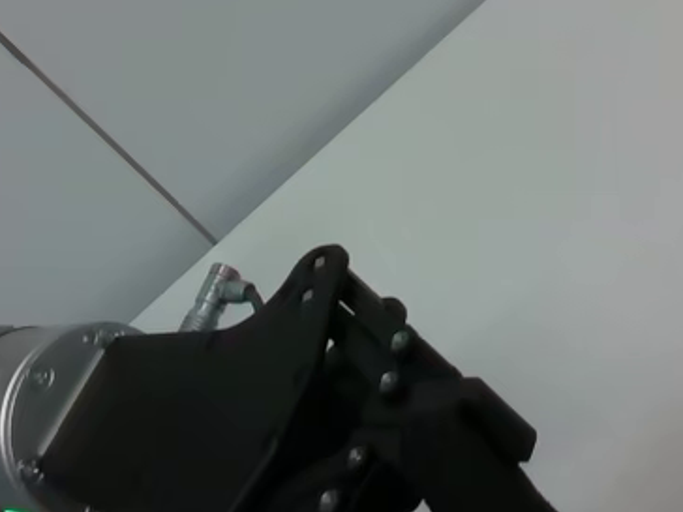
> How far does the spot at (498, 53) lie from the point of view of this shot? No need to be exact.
69 centimeters
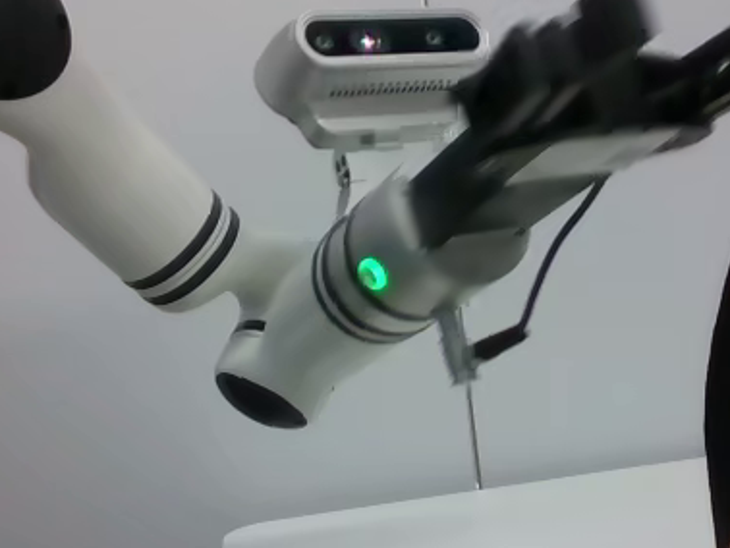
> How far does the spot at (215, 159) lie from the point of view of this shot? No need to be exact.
84 centimeters
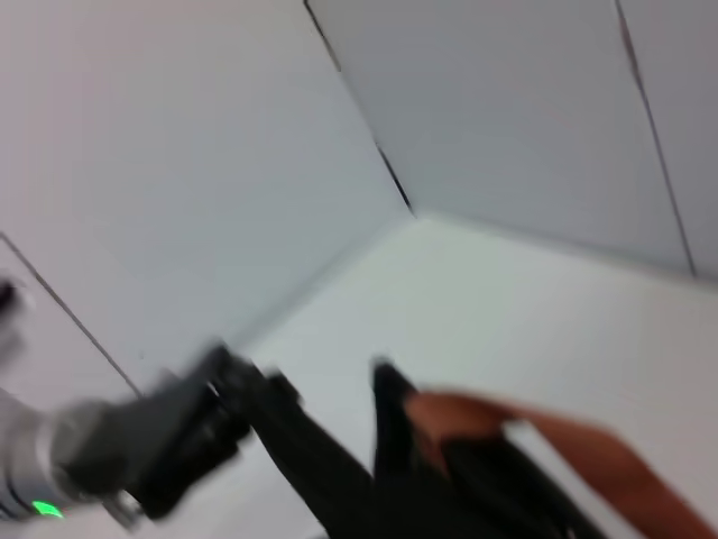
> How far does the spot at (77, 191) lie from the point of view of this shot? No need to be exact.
70 centimeters
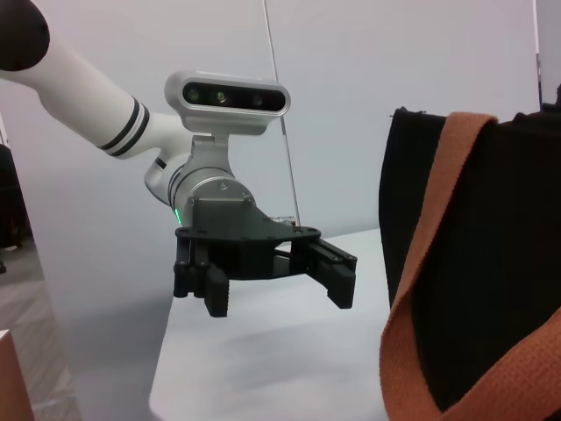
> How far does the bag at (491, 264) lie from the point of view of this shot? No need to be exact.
24 centimeters
